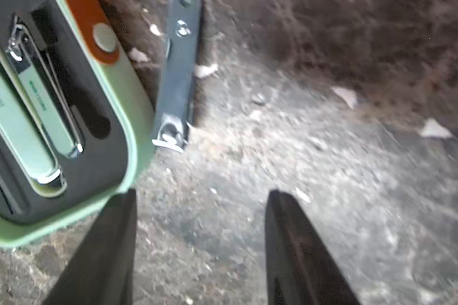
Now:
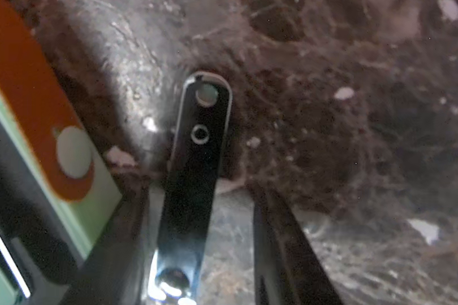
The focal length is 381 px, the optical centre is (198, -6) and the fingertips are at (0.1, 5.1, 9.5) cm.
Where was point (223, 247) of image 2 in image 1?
[207, 121]
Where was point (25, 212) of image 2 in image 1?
[80, 94]
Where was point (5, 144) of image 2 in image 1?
[69, 43]
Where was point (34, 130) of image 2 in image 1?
[83, 24]
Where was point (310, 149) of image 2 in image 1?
[257, 37]
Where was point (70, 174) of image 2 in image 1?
[104, 49]
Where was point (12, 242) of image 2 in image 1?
[72, 108]
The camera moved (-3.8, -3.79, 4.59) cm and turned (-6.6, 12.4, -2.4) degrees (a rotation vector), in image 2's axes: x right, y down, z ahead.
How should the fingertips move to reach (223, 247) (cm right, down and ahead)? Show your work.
Same point in image 1: (207, 121)
Lens distortion: small
Without the rotation = (207, 121) rotated by (6.6, -12.4, 2.4) degrees = (120, 74)
Parallax in y = 74 - 247 = -173 px
Pixels from centre = 74 - (-6) = 80 px
Depth = (focal length · move down - pixels from centre · move ahead) / parallax = (381 · (-3.79) - 80 · 4.59) / (-173) = (-1443.99 - 367.2) / (-173) = -1811.19 / (-173) = 10.5 cm
Right of the camera ≈ 0.7 cm
Down from the camera ≈ 6.5 cm
Offset = (right, down, depth) - fingertips = (0.7, 6.5, 10.5) - (0.1, 5.1, 9.5) = (0.6, 1.4, 1.0) cm
Would closing now pinch that exact spot? maybe
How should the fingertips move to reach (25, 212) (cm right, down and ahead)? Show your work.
Same point in image 1: (80, 94)
Lens distortion: small
Without the rotation = (80, 94) rotated by (6.6, -12.4, 2.4) degrees = (-18, 48)
Parallax in y = 48 - 212 = -164 px
Pixels from centre = 48 - (-6) = 54 px
Depth = (focal length · move down - pixels from centre · move ahead) / parallax = (381 · (-3.79) - 54 · 4.59) / (-164) = (-1443.99 - 247.86) / (-164) = -1691.85 / (-164) = 10.3 cm
Right of the camera ≈ -4.7 cm
Down from the camera ≈ 5.5 cm
Offset = (right, down, depth) - fingertips = (-4.7, 5.5, 10.3) - (0.1, 5.1, 9.5) = (-4.8, 0.4, 0.8) cm
Would closing now pinch that exact spot? maybe
